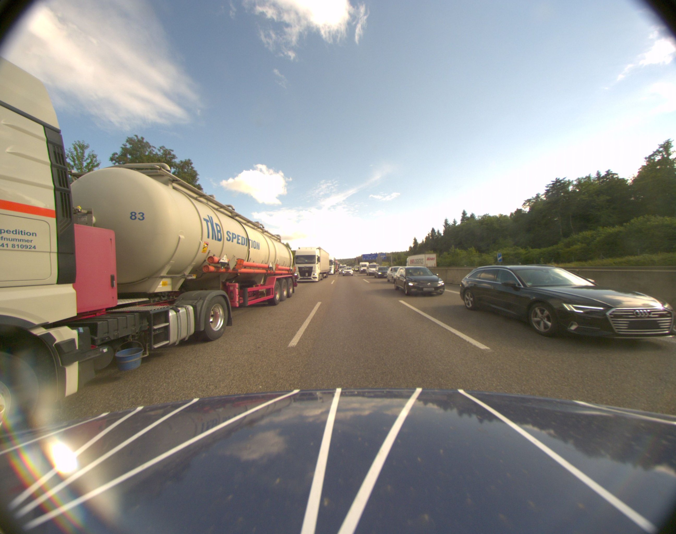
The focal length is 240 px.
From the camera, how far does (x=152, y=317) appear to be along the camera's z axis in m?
4.32

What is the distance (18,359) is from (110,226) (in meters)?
2.25

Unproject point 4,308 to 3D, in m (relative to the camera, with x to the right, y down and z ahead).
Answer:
(-2.89, 0.33, 2.05)

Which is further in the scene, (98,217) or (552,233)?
(552,233)

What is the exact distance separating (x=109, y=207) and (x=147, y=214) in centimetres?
51

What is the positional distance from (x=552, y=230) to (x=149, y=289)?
305ft

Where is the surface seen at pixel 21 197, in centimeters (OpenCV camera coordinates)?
(-290, -65, 217)

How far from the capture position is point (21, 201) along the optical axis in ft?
7.08

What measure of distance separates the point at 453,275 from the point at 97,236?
61.9ft

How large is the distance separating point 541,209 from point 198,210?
103m

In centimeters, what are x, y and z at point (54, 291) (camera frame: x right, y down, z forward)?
(-285, 22, 237)

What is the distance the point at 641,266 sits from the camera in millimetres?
23199

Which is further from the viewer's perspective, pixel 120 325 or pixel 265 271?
pixel 265 271

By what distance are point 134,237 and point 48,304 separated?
1.86 meters

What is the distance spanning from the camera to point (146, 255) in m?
4.01

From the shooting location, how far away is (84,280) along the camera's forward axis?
296 cm

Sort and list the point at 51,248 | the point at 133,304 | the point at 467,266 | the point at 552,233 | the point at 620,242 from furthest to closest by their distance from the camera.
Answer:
the point at 552,233, the point at 467,266, the point at 620,242, the point at 133,304, the point at 51,248

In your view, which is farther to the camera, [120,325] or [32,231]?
[120,325]

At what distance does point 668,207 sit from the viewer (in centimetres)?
6137

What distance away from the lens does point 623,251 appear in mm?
31761

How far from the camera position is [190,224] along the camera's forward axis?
4.81 m

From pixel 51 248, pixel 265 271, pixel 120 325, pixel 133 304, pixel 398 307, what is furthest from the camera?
pixel 398 307

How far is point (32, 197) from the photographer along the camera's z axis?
88.5 inches
